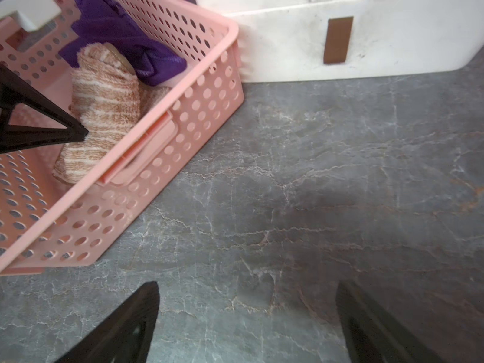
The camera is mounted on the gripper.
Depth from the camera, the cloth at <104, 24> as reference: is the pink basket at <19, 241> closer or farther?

Closer.

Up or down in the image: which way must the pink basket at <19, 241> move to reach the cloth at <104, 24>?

Up.

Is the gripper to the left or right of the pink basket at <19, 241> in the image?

Right.

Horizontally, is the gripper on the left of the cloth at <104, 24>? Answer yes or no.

No.

